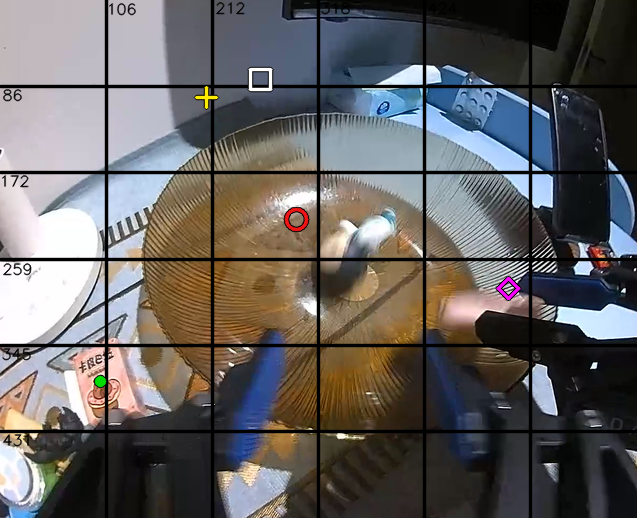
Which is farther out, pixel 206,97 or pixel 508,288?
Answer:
pixel 206,97
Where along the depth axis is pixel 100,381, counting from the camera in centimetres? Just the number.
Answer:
16.4
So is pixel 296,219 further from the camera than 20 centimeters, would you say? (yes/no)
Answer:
yes
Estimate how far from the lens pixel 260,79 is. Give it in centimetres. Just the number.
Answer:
37.2
